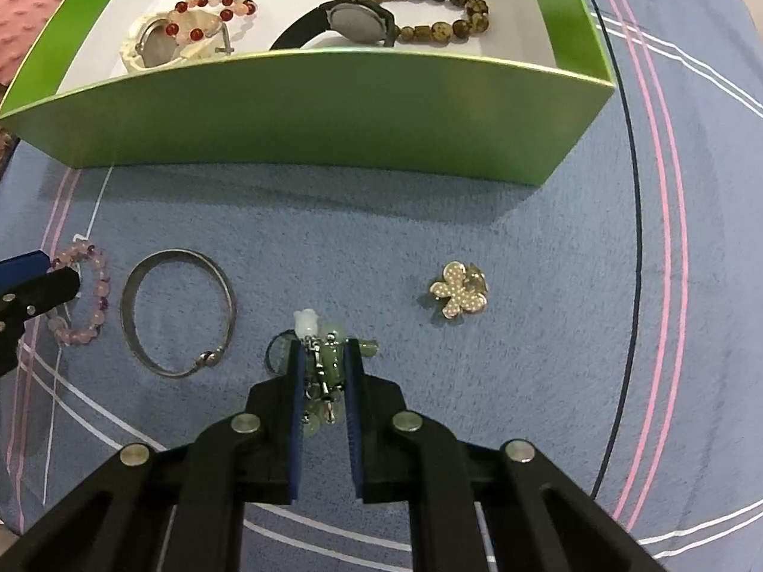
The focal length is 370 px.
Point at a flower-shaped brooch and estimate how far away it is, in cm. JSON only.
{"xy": [459, 291], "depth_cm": 12.7}
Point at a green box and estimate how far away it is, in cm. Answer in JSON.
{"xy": [309, 120], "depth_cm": 12.6}
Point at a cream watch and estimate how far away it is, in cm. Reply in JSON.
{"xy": [160, 42], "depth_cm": 17.1}
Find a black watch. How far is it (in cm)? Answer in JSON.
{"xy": [357, 21], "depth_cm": 15.6}
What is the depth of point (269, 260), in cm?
15.6
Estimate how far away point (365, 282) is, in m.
0.15
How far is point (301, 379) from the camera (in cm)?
9.8
